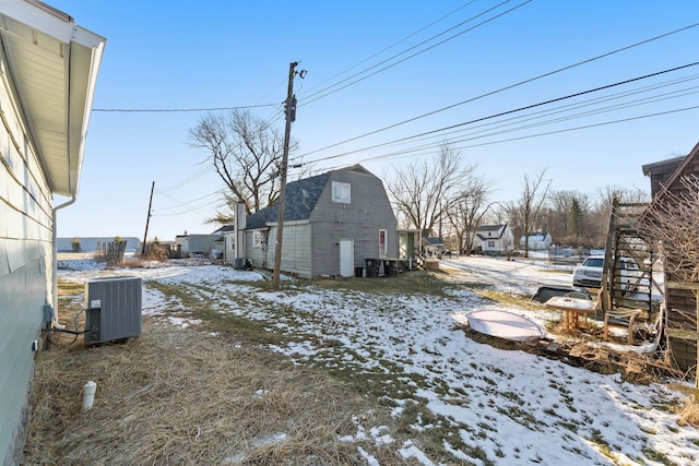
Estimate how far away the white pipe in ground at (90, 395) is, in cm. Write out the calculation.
Edges: (91, 380), (86, 410)
True size: about 33.1 cm
Size in pixels = sqrt((91 - 86)^2 + (410 - 380)^2) = 30 px
Focal length: about 300 px
Distance from the camera = focal length * true size / size in pixels = 300 * 33.1 / 30 = 331.0 cm
